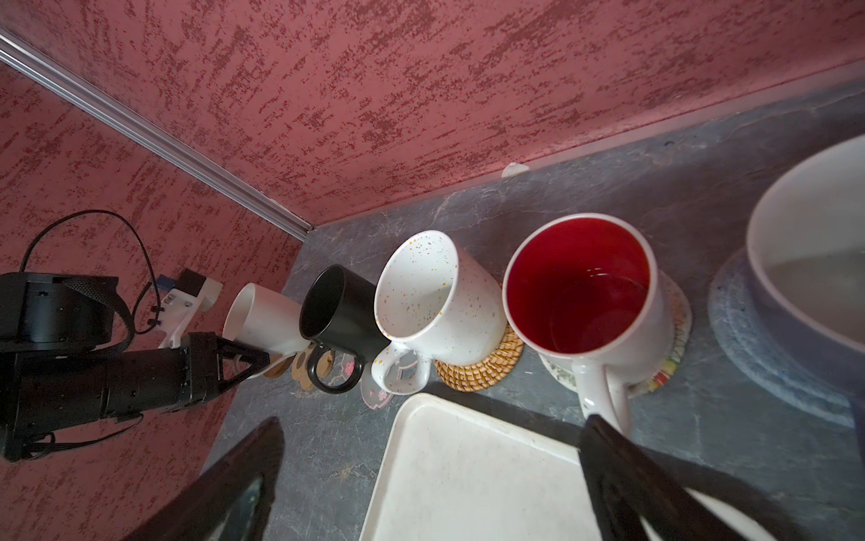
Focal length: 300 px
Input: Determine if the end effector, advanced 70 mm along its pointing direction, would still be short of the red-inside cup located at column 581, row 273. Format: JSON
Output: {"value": true}
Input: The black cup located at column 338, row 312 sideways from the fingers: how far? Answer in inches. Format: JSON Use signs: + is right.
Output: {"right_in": -3.3}
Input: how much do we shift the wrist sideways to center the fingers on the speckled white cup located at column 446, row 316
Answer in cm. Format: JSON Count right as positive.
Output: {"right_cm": 1.6}
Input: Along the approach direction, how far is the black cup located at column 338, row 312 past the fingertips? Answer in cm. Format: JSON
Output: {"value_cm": 18.7}
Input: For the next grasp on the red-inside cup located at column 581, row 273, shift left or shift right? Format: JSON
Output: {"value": "right"}
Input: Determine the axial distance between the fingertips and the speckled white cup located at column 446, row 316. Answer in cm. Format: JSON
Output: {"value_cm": 11.2}
